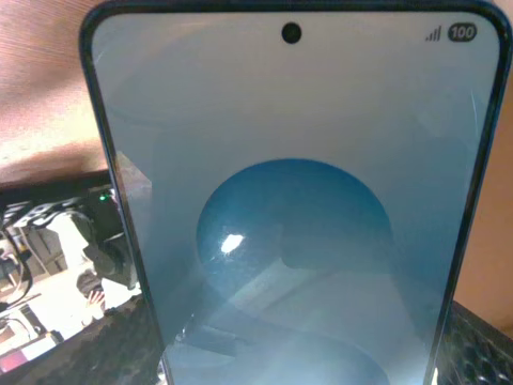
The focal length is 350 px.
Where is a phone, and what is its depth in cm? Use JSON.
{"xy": [297, 116], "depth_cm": 6.3}
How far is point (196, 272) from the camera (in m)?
0.079
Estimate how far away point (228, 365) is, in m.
0.092
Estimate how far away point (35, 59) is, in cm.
24.1
